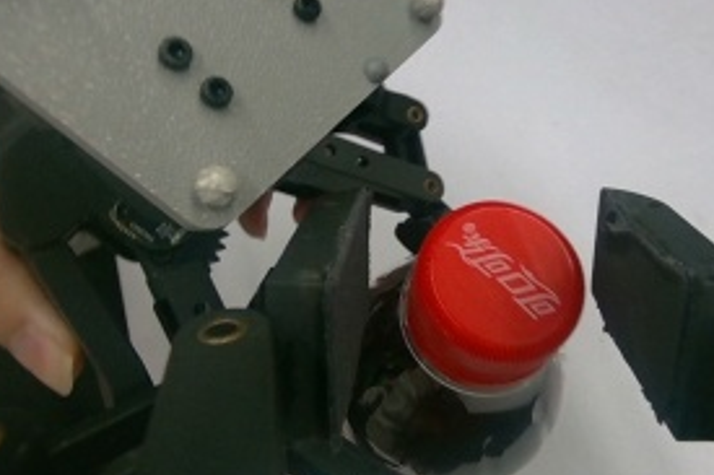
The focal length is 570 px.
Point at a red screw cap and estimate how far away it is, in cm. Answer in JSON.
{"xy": [494, 292], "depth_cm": 8.4}
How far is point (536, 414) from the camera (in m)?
0.122
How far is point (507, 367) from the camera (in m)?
0.094
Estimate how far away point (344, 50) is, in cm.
7.8
